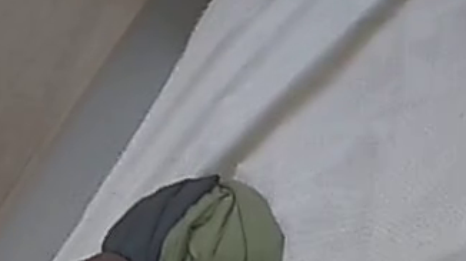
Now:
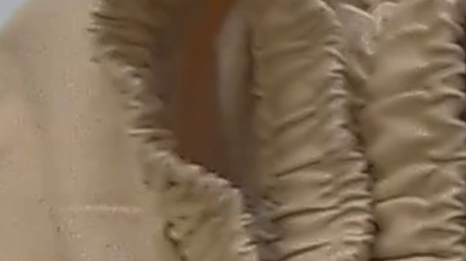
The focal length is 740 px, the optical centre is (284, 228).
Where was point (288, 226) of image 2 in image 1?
out of view
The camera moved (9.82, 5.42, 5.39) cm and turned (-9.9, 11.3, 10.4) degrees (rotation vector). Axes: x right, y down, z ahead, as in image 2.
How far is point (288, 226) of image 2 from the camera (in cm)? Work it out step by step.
In image 1: out of view, so can't triangulate
Estimated depth: about 11.7 cm
